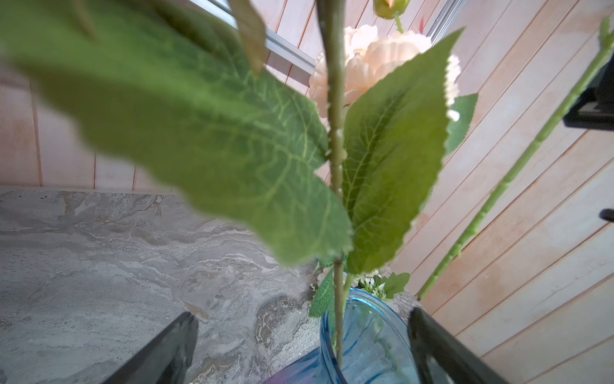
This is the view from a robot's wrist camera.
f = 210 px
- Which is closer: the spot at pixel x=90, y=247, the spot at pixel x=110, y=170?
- The spot at pixel x=90, y=247
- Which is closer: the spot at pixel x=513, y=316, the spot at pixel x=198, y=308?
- The spot at pixel x=198, y=308
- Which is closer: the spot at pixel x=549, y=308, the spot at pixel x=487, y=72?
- The spot at pixel x=549, y=308
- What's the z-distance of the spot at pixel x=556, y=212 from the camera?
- 20.4in
